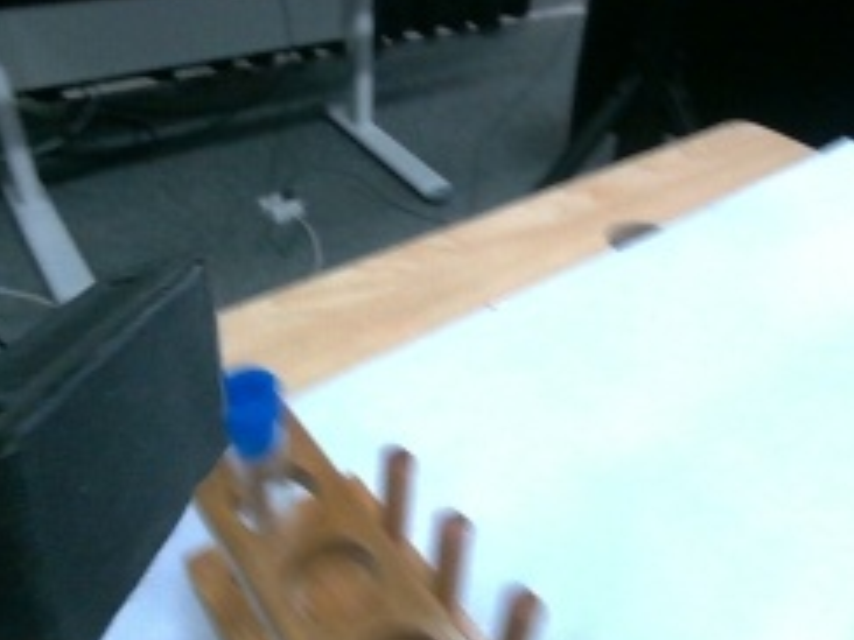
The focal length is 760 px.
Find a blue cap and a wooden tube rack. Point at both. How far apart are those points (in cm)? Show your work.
Blue cap: at (253, 389), depth: about 18.3 cm
Wooden tube rack: at (330, 603), depth: about 18.0 cm
Difference across the image: about 5.4 cm
Depth difference = 18.3 - 18.0 = 0.3 cm
Straight-line distance = sqrt(difference across the image^2 + depth difference^2) = sqrt(5.4^2 + 0.3^2) = 5.4 cm
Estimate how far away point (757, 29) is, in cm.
134.9
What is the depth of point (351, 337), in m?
0.411
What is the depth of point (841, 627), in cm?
27.8
